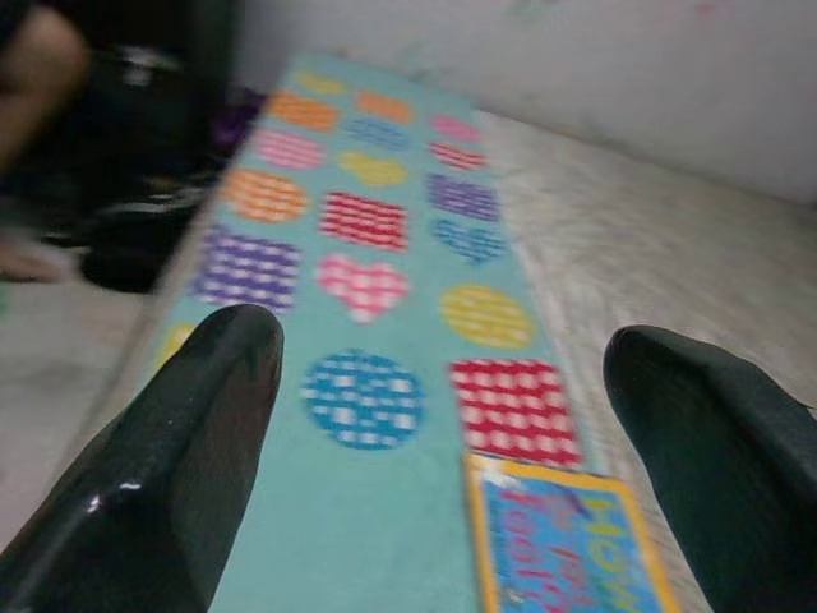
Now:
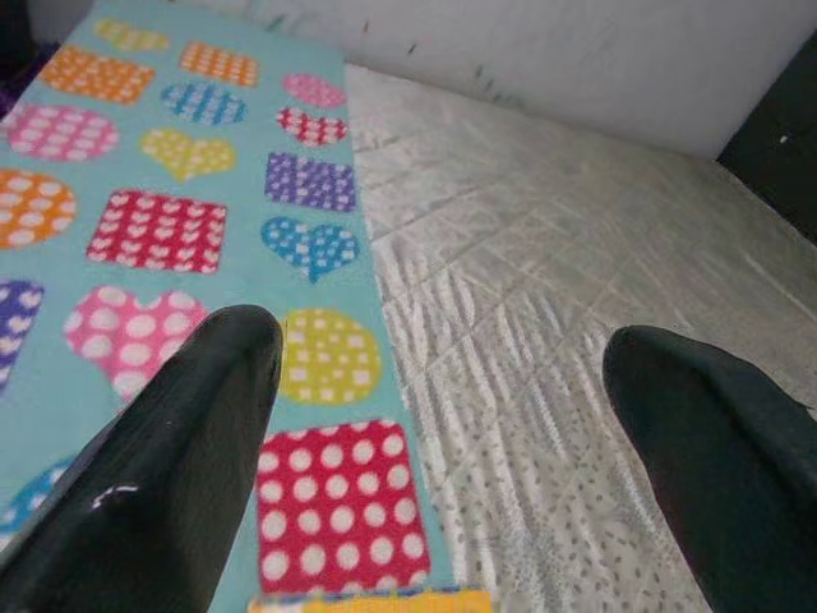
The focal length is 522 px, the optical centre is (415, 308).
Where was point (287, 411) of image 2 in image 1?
[470, 348]
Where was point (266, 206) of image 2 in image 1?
[432, 211]
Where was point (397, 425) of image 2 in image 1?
[551, 367]
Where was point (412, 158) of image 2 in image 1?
[537, 186]
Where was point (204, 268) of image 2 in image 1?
[398, 249]
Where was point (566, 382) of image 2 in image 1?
hidden
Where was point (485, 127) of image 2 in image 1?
[594, 165]
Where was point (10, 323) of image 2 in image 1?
[287, 270]
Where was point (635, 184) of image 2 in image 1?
[732, 221]
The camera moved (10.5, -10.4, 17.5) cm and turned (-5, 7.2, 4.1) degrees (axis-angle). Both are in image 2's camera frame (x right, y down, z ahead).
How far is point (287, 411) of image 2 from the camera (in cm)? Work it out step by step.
In image 1: (470, 348)
Lens distortion: small
Without the rotation = (470, 348) rotated by (5, -7.2, -4.1) degrees = (405, 301)
Disparity in x = 405 - 287 = 118 px
Pixels from centre = 405 - 415 = -10 px
Depth = (focal length · move right - pixels from centre · move ahead) / disparity = (522 · 10.5 - (-10) · 17.5) / 118 = (5481 - (-175)) / 118 = 5656 / 118 = 47.9 cm
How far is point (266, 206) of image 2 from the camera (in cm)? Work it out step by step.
In image 1: (432, 211)
Lens distortion: small
Without the rotation = (432, 211) rotated by (5, -7.2, -4.1) degrees = (357, 164)
Disparity in x = 357 - 266 = 91 px
Pixels from centre = 357 - 415 = -58 px
Depth = (focal length · move right - pixels from centre · move ahead) / disparity = (522 · 10.5 - (-58) · 17.5) / 91 = (5481 - (-1015)) / 91 = 6496 / 91 = 71.4 cm
